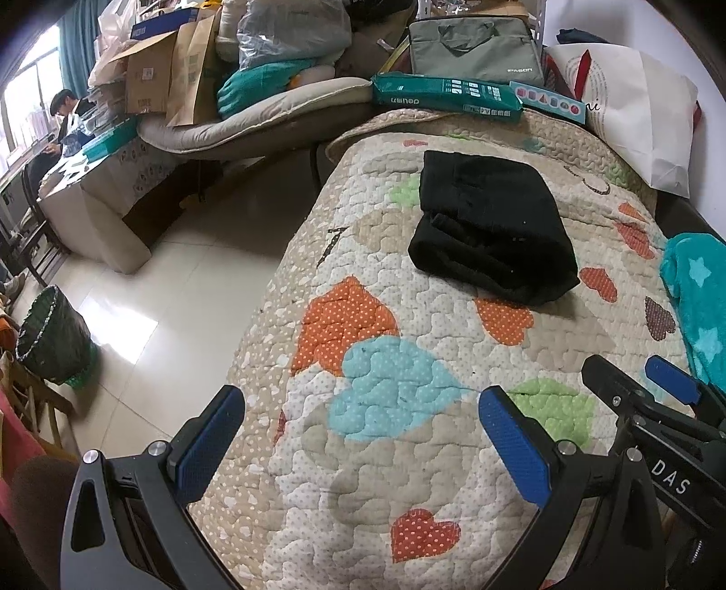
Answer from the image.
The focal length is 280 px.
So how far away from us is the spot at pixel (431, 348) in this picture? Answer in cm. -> 22.0 centimeters
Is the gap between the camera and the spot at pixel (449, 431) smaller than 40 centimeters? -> yep
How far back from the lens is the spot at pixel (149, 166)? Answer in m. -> 0.750 meters
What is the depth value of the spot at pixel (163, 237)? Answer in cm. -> 93.6 centimeters
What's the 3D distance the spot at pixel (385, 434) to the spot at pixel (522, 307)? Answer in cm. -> 17.9 centimeters
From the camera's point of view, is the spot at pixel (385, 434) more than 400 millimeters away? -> nope
